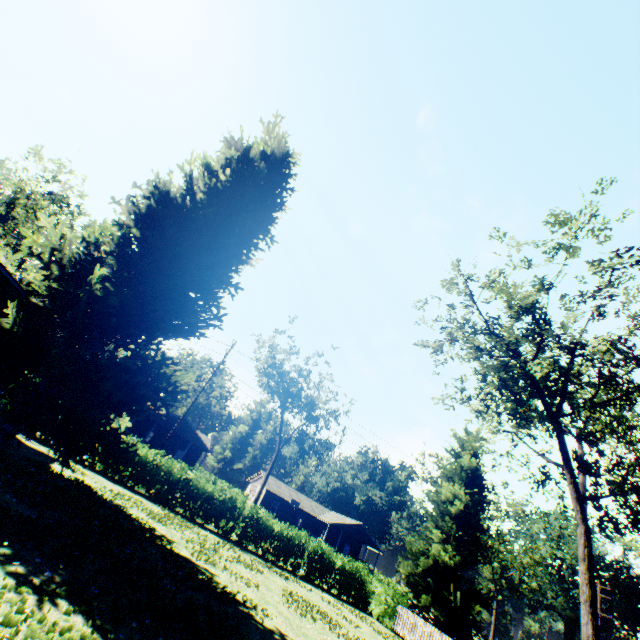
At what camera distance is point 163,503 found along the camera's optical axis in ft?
60.2

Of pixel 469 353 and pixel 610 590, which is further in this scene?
pixel 610 590

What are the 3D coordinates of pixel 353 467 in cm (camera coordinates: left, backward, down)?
(-805, -7694, 3546)

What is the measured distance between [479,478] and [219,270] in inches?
1074

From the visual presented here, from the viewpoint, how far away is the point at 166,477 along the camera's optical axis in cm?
1873

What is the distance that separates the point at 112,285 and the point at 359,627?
732 inches

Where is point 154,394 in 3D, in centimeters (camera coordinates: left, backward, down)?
(673, -1301, 303)

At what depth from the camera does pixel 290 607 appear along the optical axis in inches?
470

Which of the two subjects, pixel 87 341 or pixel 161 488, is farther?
pixel 161 488

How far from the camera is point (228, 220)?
1511cm

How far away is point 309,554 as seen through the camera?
2084 centimetres

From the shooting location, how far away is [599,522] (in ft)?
54.6

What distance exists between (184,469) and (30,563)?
48.4ft

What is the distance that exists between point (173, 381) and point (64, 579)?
33.7ft

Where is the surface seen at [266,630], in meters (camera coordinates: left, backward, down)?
(1.42, -8.50, 8.25)

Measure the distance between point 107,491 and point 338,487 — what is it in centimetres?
6507

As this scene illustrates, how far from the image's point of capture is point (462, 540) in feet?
86.2

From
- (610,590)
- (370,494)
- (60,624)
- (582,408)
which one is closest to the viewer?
(60,624)

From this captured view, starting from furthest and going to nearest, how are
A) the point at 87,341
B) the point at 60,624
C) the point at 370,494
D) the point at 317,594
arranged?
1. the point at 370,494
2. the point at 317,594
3. the point at 87,341
4. the point at 60,624

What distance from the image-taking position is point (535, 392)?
19.2 metres

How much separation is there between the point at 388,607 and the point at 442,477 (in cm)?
1287

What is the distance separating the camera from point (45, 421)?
37.6ft

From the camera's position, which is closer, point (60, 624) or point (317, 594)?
point (60, 624)
